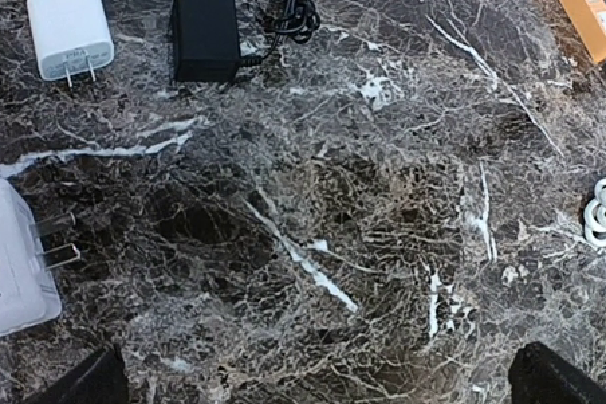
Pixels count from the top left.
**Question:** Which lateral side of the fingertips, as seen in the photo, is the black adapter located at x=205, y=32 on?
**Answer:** Left

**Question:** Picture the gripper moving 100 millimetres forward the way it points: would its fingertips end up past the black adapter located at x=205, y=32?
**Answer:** No

